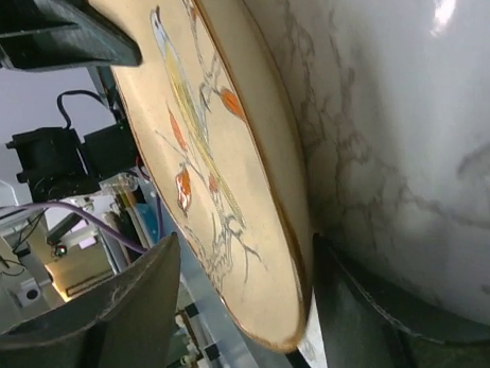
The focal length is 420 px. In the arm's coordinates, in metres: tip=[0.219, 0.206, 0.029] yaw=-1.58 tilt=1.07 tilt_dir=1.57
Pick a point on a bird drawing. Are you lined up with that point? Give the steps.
Bird drawing: pixel (194, 109)
Where the gripper would land, going straight down: (302, 219)
Gap right in the image ≈ -0.072 m
Gap up in the image ≈ 0.006 m
Image right, in the arm's axes = (cos(yaw), sin(yaw)) = (cos(-1.58), sin(-1.58)) = (-0.009, -1.000)
Image up, in the arm's axes = (-sin(yaw), cos(yaw)) = (1.000, -0.009)
Move = gap right × image right + gap up × image up = -0.072 × (-0.009, -1.000) + 0.006 × (1.000, -0.009) = (0.007, 0.072) m
Goal = tip + move = (0.219, 0.206) + (0.007, 0.072) = (0.226, 0.278) m
Distance to move = √(0.007² + 0.072²) = 0.072 m
Lined up (within 0.02 m)? 0.072 ≥ 0.02, so no
